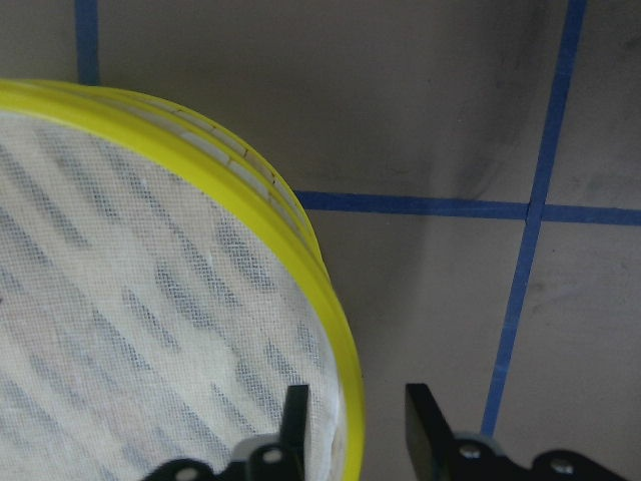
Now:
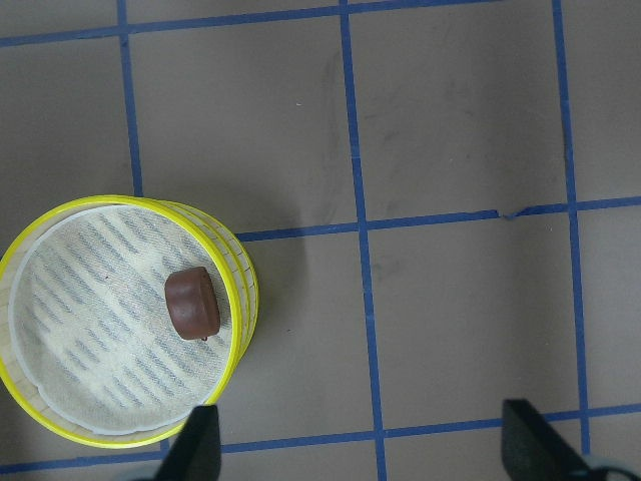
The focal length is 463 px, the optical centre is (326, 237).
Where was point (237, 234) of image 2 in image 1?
[301, 194]
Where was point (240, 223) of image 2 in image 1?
[309, 172]
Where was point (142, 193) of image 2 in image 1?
[96, 68]
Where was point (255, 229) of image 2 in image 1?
[337, 189]
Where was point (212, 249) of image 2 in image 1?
[327, 298]
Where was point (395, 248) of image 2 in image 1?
[576, 258]
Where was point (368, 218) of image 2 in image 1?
[549, 200]
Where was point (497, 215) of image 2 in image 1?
out of view
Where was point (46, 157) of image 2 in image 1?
out of view
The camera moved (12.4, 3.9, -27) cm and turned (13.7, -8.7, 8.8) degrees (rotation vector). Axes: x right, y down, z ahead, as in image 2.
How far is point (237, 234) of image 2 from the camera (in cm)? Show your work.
In image 1: (301, 194)
Lens distortion: small
With the camera's turn undone = (301, 194) rotated by (-13.7, 8.7, -8.8) degrees = (374, 304)
Disparity in x = 374 - 237 = 137 px
Pixels from centre = 374 - 326 = 48 px
Depth = (focal length × move right - pixels from centre × move ahead) / disparity = (463 × 12.4 - 48 × (-27)) / 137 = (5741.2 - (-1296)) / 137 = 7037.2 / 137 = 51.4 cm
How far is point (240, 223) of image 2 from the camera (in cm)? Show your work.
In image 1: (309, 172)
Lens distortion: small
With the camera's turn undone = (309, 172) rotated by (-13.7, 8.7, -8.8) degrees = (378, 281)
Disparity in x = 378 - 240 = 138 px
Pixels from centre = 378 - 326 = 52 px
Depth = (focal length × move right - pixels from centre × move ahead) / disparity = (463 × 12.4 - 52 × (-27)) / 138 = (5741.2 - (-1404)) / 138 = 7145.2 / 138 = 51.8 cm
